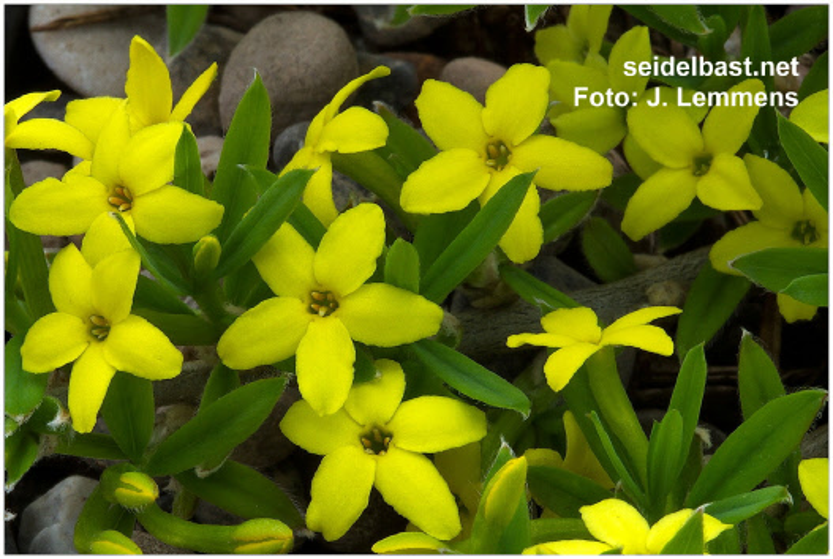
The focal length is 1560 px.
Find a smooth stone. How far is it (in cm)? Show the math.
Position in the image: (290, 67)
Edges: (220, 95), (348, 41)
Apparent size = sqrt((348 - 220)^2 + (95 - 41)^2) = 139 px
Actual size ≈ 1.7 cm
Depth = focal length * actual size / apparent size = 1560 * 1.7 / 139 = 19.1 cm
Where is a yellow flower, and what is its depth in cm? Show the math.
Position in the image: (326, 308)
Edges: (233, 368), (383, 247)
Apparent size = sqrt((383 - 233)^2 + (368 - 247)^2) = 193 px
Actual size ≈ 1.7 cm
Depth = focal length * actual size / apparent size = 1560 * 1.7 / 193 = 13.7 cm
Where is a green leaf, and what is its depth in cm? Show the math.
Position in the image: (242, 153)
Edges: (222, 242), (260, 76)
Apparent size = sqrt((260 - 222)^2 + (242 - 76)^2) = 170 px
Actual size ≈ 1.6 cm
Depth = focal length * actual size / apparent size = 1560 * 1.6 / 170 = 14.7 cm
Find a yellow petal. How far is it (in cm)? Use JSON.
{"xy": [388, 316], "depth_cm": 13.4}
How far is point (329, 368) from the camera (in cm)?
13.2
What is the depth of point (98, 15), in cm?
20.0
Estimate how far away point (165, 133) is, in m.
0.136
